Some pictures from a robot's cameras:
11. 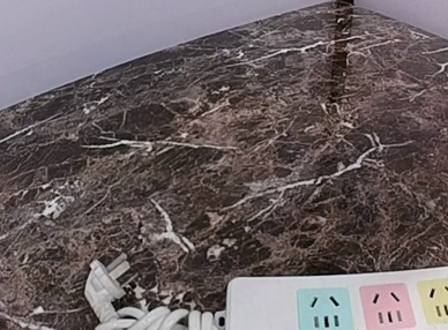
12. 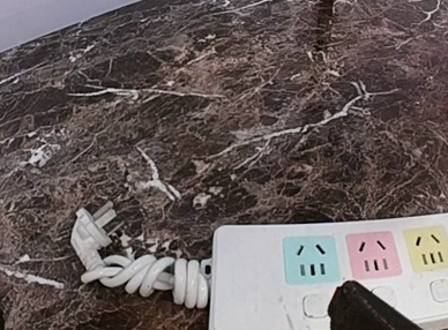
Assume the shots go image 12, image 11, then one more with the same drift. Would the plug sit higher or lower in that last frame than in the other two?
lower
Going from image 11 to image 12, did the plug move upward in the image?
yes
